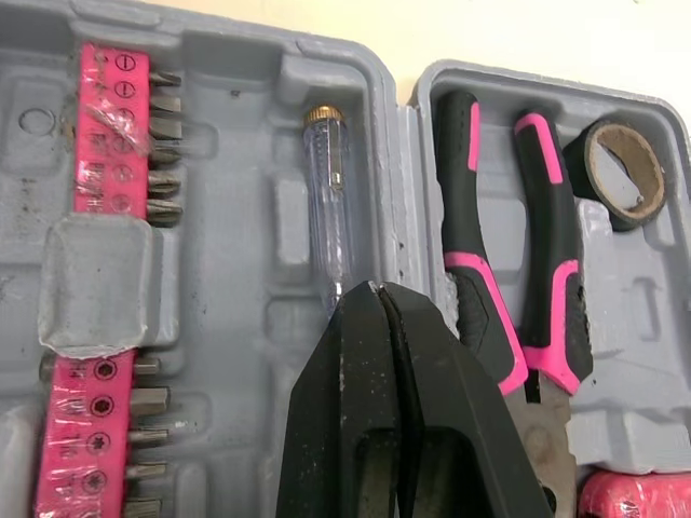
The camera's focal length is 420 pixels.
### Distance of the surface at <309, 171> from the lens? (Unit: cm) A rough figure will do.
12 cm or so.

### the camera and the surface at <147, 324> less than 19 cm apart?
Yes.

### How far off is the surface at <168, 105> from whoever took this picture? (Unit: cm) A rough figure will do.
The depth is 12 cm.

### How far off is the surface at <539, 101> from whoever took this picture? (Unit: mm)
152 mm.

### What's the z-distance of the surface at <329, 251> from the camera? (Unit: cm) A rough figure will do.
12 cm from the camera.

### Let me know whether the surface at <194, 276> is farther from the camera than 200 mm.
No.

